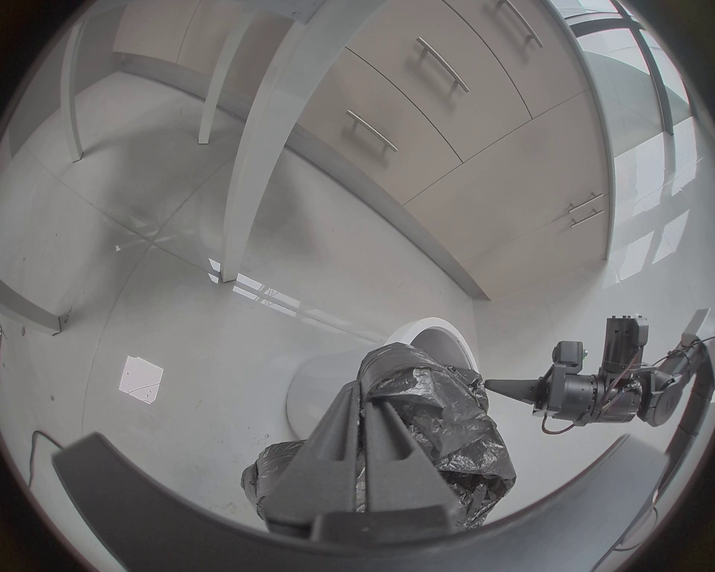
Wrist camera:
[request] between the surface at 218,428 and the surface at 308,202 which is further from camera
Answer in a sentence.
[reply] Checking the surface at 218,428 against the surface at 308,202, the farther from the camera turns out to be the surface at 308,202.
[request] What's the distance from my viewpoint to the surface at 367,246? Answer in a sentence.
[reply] The camera sees the surface at 367,246 at a depth of 577 mm.
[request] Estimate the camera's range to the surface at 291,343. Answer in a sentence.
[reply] The surface at 291,343 lies at roughly 341 mm from the camera.
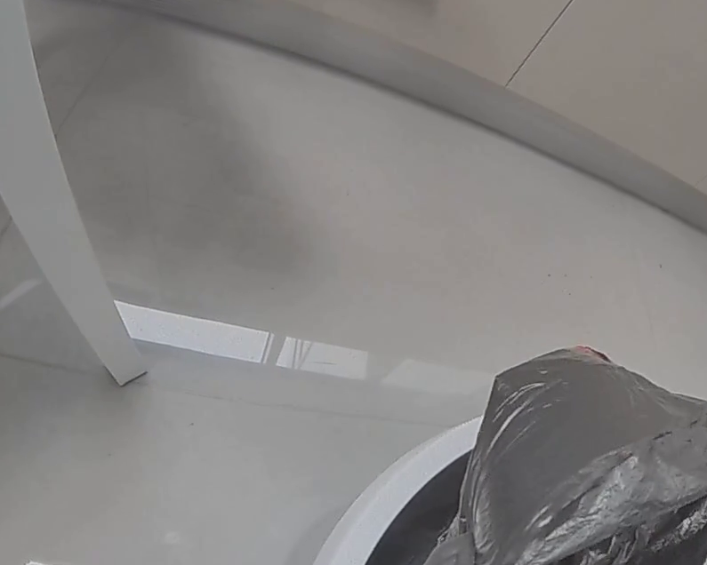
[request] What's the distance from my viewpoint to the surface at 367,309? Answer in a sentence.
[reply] The camera sees the surface at 367,309 at a depth of 470 mm.
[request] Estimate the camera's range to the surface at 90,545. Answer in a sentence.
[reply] The surface at 90,545 lies at roughly 308 mm from the camera.
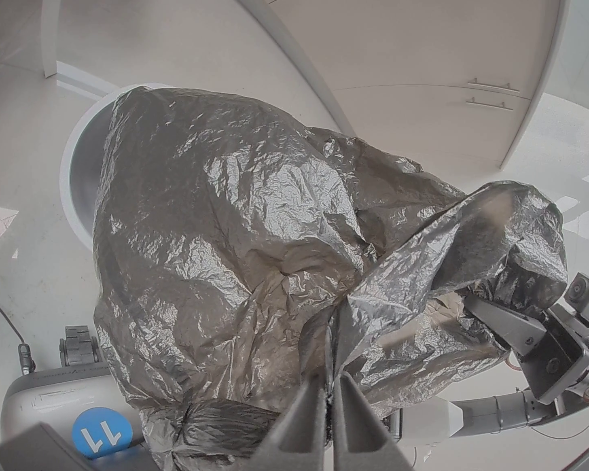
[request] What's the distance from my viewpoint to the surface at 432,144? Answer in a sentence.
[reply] The camera sees the surface at 432,144 at a depth of 751 mm.
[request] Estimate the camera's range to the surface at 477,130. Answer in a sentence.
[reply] The surface at 477,130 lies at roughly 539 mm from the camera.
